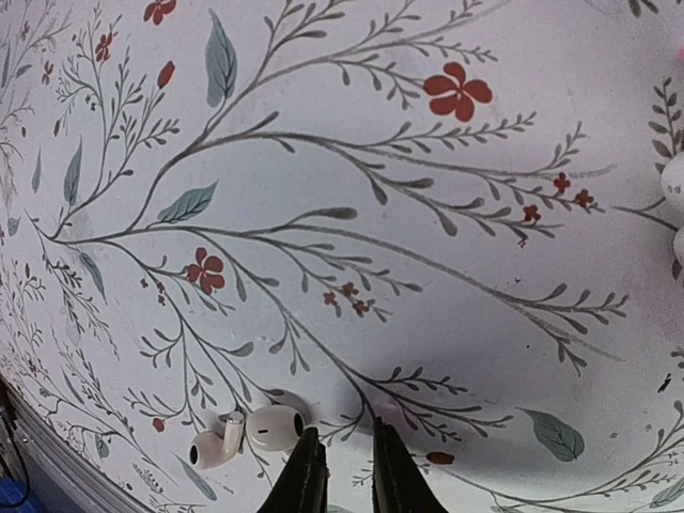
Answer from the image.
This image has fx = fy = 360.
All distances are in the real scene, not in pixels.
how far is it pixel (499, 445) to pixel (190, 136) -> The distance is about 5.1 inches.
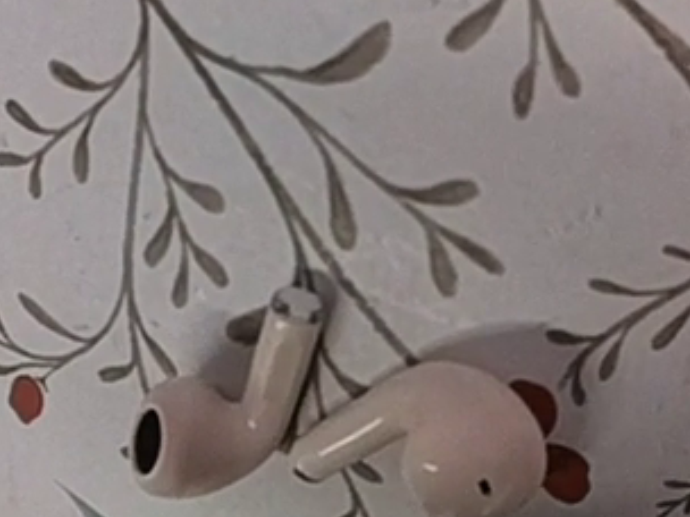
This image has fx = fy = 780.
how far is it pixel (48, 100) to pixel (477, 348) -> The distance is about 2.5 inches.
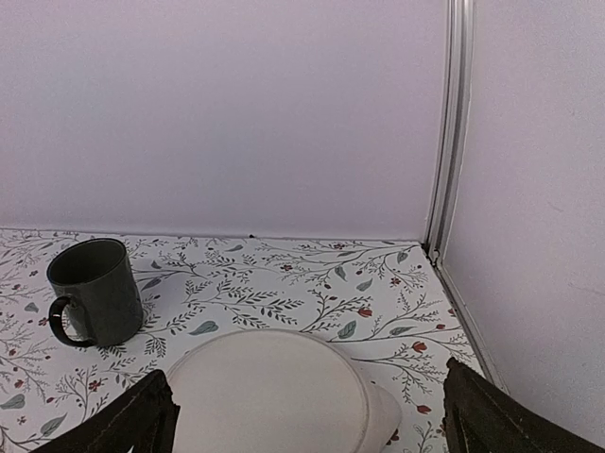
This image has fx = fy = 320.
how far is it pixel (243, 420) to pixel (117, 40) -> The distance is about 21.1 inches.
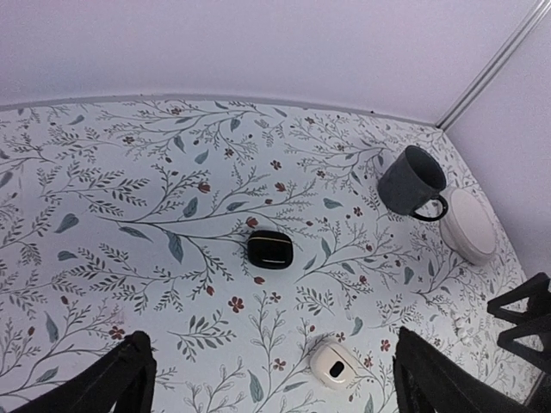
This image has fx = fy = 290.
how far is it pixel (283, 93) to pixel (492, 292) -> The distance is about 22.5 inches.
